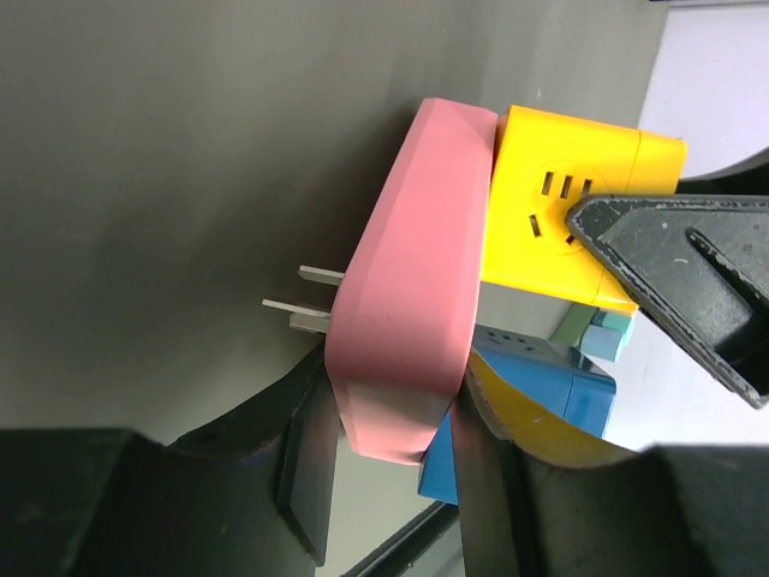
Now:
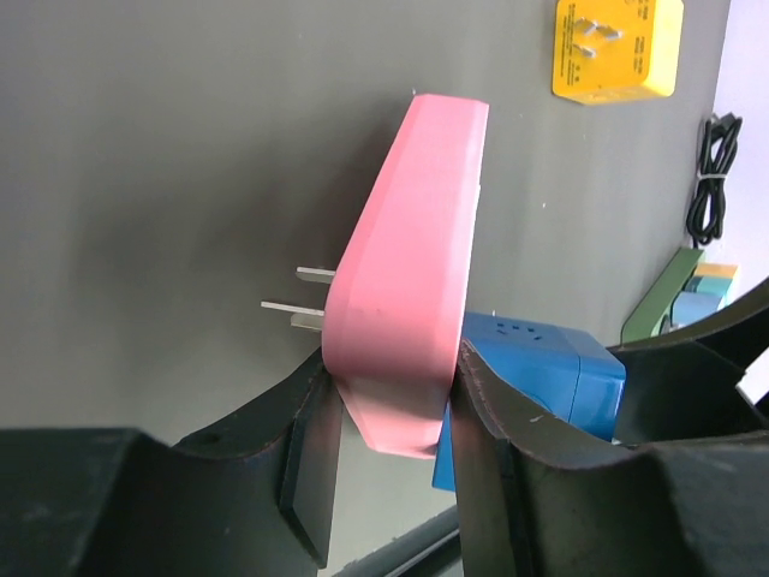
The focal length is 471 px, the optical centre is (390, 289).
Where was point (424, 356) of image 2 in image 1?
moved
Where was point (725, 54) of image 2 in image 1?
[642, 112]
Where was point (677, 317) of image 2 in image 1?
[585, 350]
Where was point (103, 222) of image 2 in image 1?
[120, 278]
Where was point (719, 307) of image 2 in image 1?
[619, 342]
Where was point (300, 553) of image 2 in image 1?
on the gripper
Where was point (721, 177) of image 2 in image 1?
hidden
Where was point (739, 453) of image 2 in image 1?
on the gripper
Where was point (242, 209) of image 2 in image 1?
[258, 259]
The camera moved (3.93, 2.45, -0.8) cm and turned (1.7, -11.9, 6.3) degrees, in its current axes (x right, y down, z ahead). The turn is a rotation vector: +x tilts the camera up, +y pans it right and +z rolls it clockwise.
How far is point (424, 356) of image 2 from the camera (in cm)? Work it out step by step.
Same point in image 1: it moved, so can't triangulate
Estimated depth ~ 10.2 cm
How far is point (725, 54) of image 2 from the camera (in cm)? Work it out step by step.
Same point in image 1: (642, 112)
Lens distortion: small
With the camera's turn undone = (642, 112) rotated by (-1.7, 11.9, -6.3) degrees = (756, 68)
Shift in x = 756 - 725 = 31 px
Pixels from centre = 756 - 390 = 366 px
Depth = (focal length * move right - pixels from centre * move ahead) / shift = (471 * 3.93 - 366 * (-0.8)) / 31 = (1851.03 - (-292.8)) / 31 = 2143.83 / 31 = 69.2 cm
